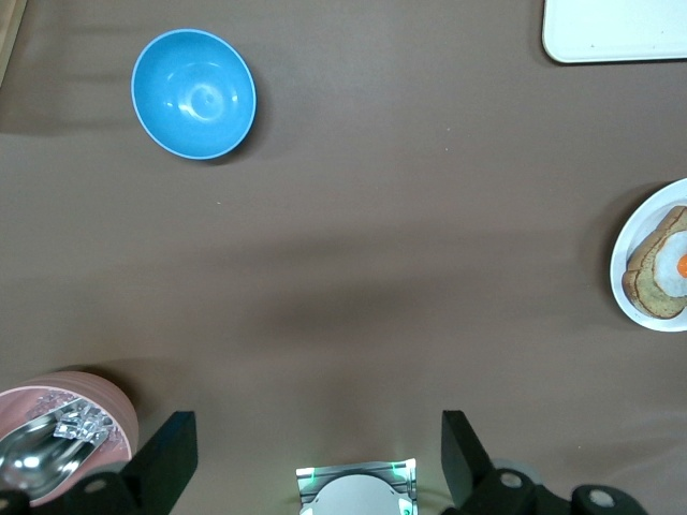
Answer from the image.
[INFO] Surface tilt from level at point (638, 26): 1°
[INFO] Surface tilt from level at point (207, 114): 3°
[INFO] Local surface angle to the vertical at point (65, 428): 70°
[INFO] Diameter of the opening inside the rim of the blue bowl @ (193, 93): 12.7 cm
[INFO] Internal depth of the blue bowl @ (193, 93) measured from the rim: 3.8 cm
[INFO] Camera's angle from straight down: 16°
